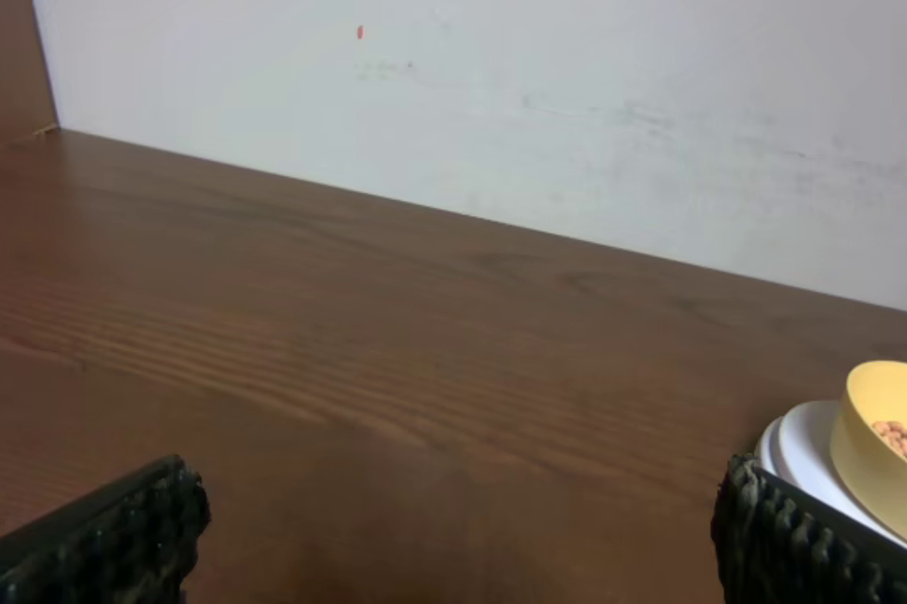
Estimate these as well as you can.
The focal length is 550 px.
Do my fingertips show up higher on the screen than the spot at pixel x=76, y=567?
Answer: yes
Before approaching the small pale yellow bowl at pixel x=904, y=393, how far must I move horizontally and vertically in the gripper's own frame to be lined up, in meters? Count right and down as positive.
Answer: 0.258, 0.116
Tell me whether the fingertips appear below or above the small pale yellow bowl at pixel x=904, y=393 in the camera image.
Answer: below
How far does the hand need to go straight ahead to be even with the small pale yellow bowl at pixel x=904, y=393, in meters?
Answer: 0.192
